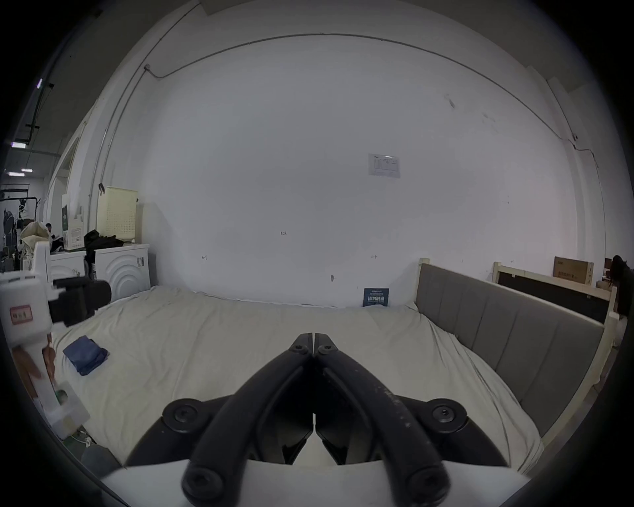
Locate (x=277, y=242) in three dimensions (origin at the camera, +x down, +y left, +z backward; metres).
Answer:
(-0.078, 0.263, -1.224)

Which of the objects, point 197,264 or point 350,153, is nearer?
point 350,153

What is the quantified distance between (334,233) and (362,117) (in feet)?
2.939

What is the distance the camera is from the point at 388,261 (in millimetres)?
1191

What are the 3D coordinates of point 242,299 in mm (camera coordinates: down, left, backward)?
(328, 533, -1254)

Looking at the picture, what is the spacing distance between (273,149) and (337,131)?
0.471 meters

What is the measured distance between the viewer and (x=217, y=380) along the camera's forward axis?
1.401 ft

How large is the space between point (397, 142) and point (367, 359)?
53.27 inches

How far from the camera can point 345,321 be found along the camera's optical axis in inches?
37.12

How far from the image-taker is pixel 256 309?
3.374ft

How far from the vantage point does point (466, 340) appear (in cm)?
53.7

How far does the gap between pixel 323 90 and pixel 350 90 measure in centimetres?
21.6

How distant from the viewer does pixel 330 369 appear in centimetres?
7.1

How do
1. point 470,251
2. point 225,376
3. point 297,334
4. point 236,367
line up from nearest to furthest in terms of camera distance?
point 225,376 < point 236,367 < point 297,334 < point 470,251

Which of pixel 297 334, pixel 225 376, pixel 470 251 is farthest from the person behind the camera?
pixel 470 251

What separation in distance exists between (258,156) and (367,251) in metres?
1.004

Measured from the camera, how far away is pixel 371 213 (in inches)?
46.18

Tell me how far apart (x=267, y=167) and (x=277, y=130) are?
29.9cm

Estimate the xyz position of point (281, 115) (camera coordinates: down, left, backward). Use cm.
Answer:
(-103.9, 26.8, -114.3)

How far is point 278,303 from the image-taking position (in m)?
1.228

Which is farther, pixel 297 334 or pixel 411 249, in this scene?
pixel 411 249

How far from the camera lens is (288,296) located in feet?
4.081

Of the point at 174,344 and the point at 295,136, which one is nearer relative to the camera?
the point at 174,344
